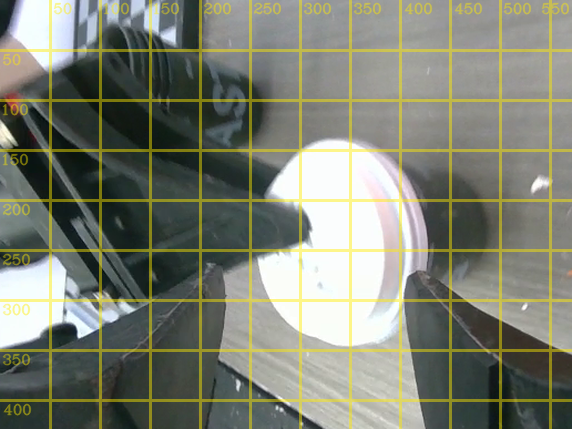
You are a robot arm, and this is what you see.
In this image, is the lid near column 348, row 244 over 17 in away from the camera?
no

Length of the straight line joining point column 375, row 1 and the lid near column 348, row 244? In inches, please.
7.8 in

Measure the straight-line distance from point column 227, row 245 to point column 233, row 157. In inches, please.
Somewhere around 1.8 in.

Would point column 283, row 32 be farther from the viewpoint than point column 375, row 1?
yes

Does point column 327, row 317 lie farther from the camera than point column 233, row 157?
no

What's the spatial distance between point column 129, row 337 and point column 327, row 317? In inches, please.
roughly 4.8 in

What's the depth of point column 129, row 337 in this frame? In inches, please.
Maybe 3.7 in.

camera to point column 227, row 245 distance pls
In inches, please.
Maybe 8.6 in.

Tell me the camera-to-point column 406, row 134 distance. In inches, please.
Roughly 11.6 in.

